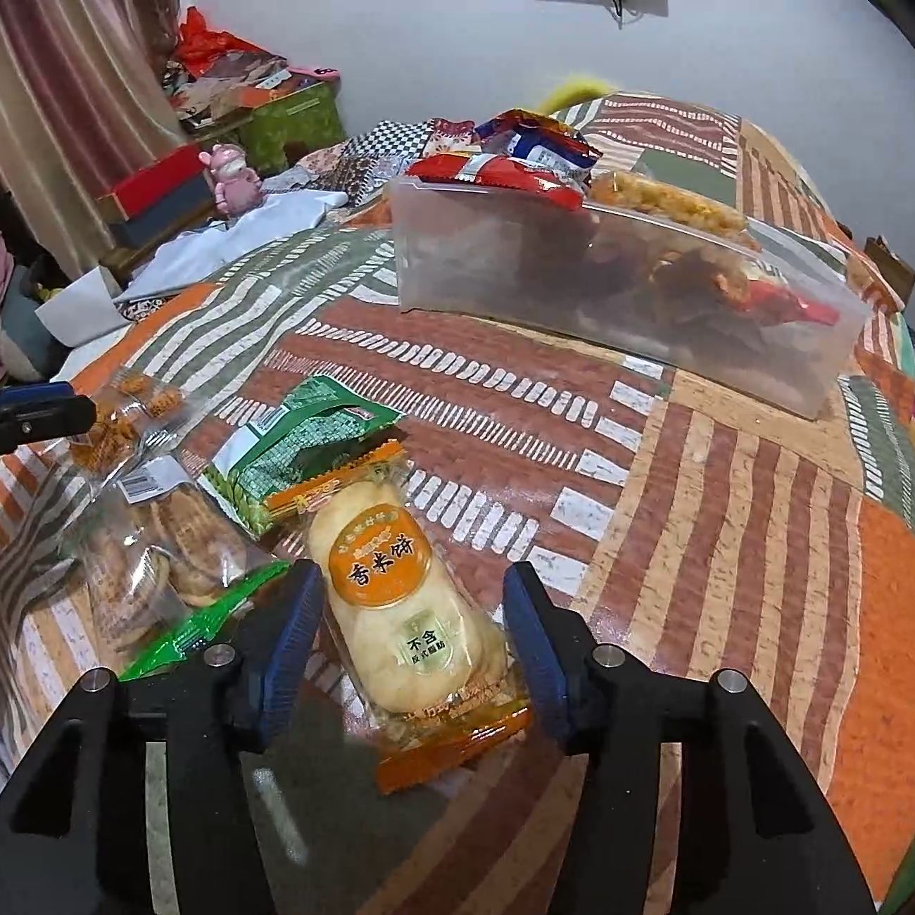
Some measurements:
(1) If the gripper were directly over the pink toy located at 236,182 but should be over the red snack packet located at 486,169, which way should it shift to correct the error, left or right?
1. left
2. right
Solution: 2
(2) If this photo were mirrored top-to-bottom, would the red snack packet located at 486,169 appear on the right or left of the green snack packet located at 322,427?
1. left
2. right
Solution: 2
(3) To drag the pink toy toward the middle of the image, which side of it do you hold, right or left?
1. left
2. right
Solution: 2
